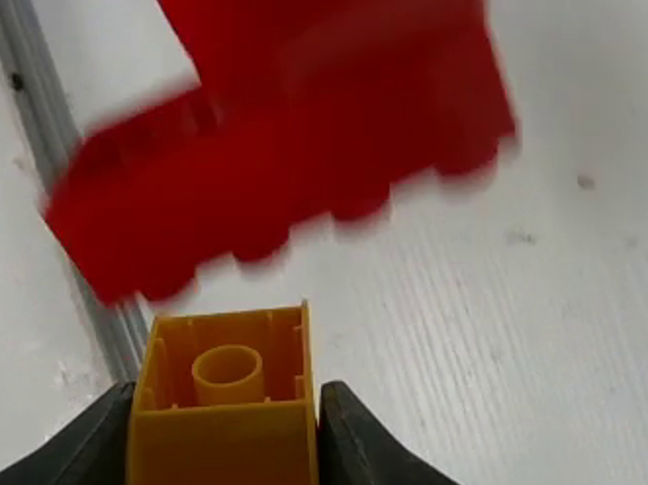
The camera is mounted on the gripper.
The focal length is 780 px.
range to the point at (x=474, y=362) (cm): 29
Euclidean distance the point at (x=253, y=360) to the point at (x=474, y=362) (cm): 17
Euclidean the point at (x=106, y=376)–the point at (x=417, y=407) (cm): 16
